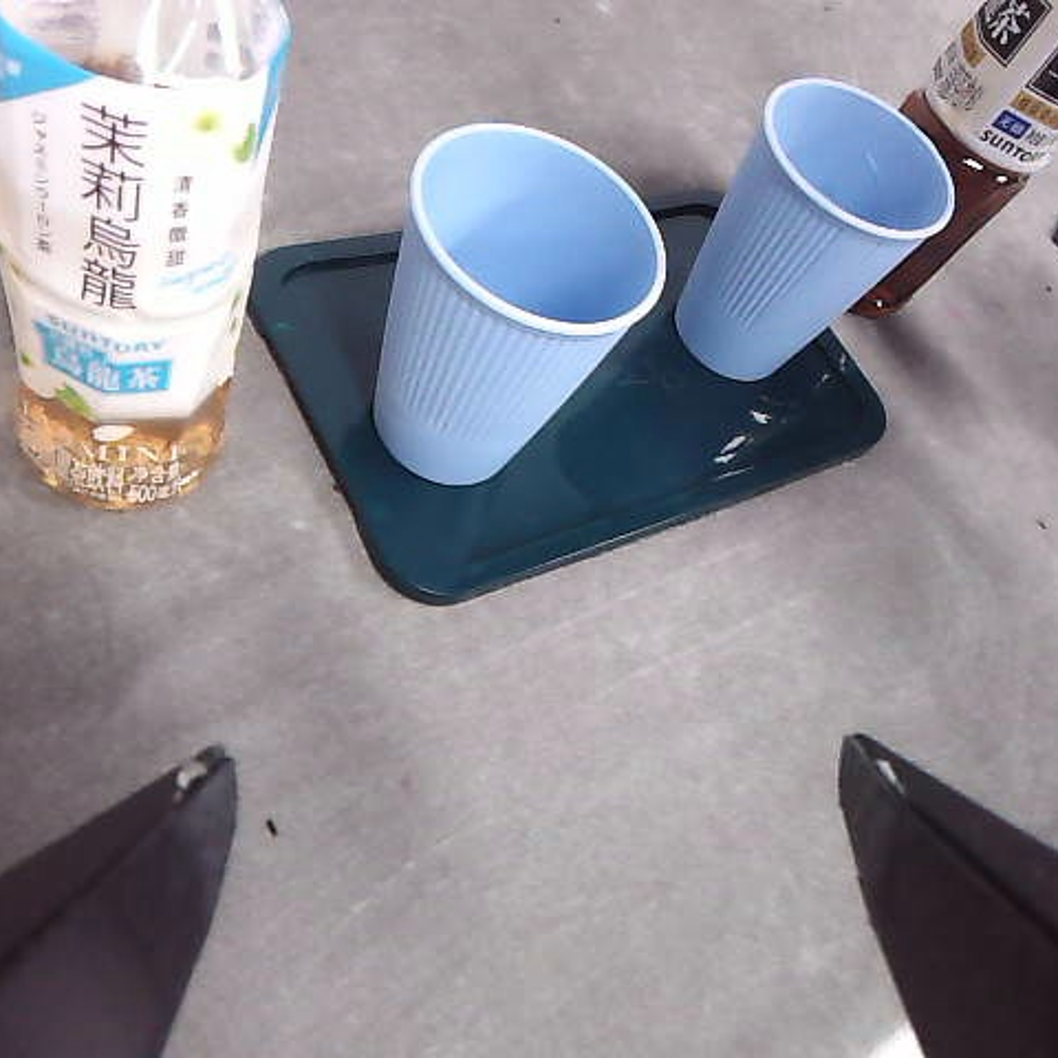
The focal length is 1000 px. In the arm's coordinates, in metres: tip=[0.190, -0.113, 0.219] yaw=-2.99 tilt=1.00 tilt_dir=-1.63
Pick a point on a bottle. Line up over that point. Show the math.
Bottle: pixel (124, 109)
Spot straight below the gripper: (329, 1030)
Gap right in the image ≈ -0.081 m
Gap up in the image ≈ 0.139 m
Image right, in the arm's axes = (cos(yaw), sin(yaw)) = (cos(-2.99), sin(-2.99)) = (-0.989, -0.151)
Image up, in the arm's axes = (-sin(yaw), cos(yaw)) = (0.151, -0.989)
Move = gap right × image right + gap up × image up = -0.081 × (-0.989, -0.151) + 0.139 × (0.151, -0.989) = (0.101, -0.125) m
Goal = tip + move = (0.190, -0.113) + (0.101, -0.125) = (0.291, -0.238) m
Length of the move = √(0.101² + (-0.125)²) = 0.161 m
Lined up before the move (within 0.02 m)? 0.161 ≥ 0.02, so no
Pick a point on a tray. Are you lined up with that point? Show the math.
Tray: pixel (660, 441)
Spot straight below the gripper: (329, 1030)
Gap right in the image ≈ 0.112 m
Gap up in the image ≈ 0.232 m
Image right, in the arm's axes = (cos(yaw), sin(yaw)) = (cos(-2.99), sin(-2.99)) = (-0.989, -0.151)
Image up, in the arm's axes = (-sin(yaw), cos(yaw)) = (0.151, -0.989)
Move = gap right × image right + gap up × image up = 0.112 × (-0.989, -0.151) + 0.232 × (0.151, -0.989) = (-0.076, -0.246) m
Goal = tip + move = (0.190, -0.113) + (-0.076, -0.246) = (0.114, -0.359) m
Length of the move = √((-0.076)² + (-0.246)²) = 0.257 m
Lined up (within 0.02 m)? 0.257 ≥ 0.02, so no
